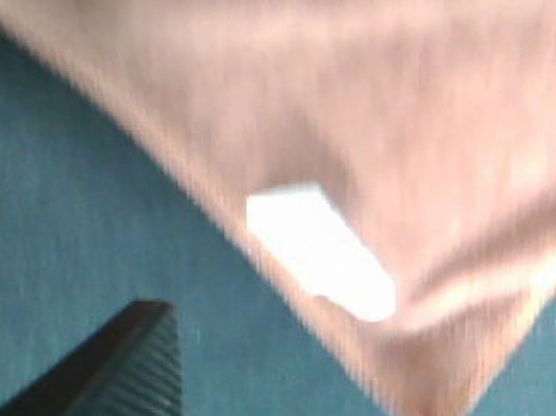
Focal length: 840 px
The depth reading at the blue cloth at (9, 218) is 189 mm.
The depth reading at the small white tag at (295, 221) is 202 mm.
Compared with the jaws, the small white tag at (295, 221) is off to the left.
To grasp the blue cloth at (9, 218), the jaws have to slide left.
